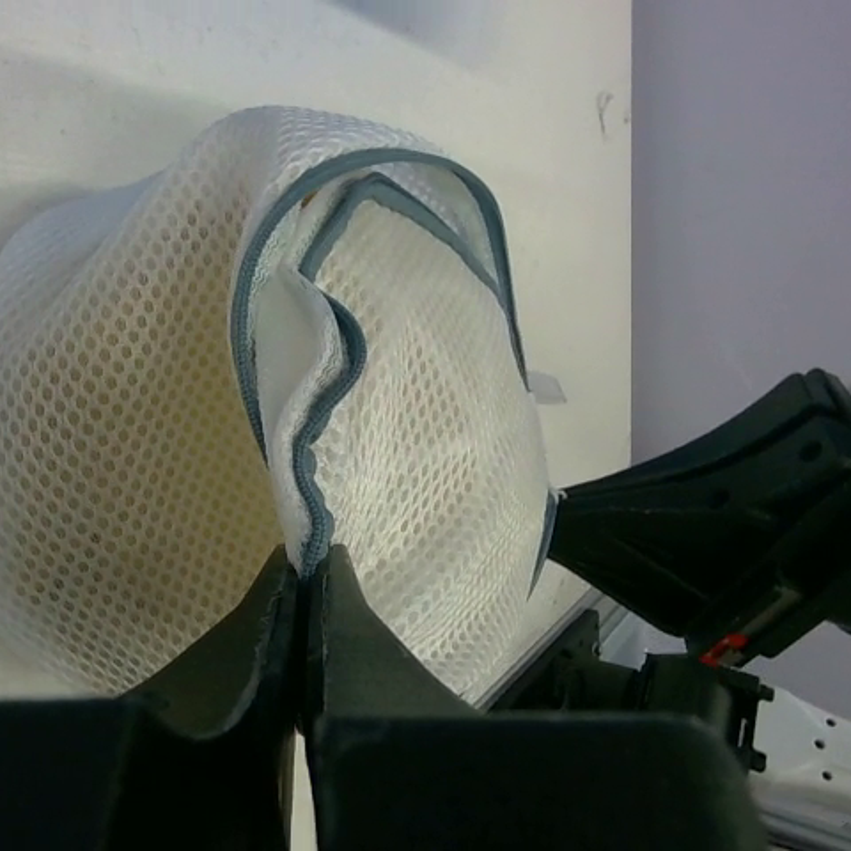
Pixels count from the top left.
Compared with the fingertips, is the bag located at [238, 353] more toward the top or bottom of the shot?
The bag located at [238, 353] is closer to the top edge than the fingertips.
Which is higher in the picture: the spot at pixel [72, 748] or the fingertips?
The fingertips are higher in the picture.
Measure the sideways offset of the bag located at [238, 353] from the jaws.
15 millimeters left, more or less.
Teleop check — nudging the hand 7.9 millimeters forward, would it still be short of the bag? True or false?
True
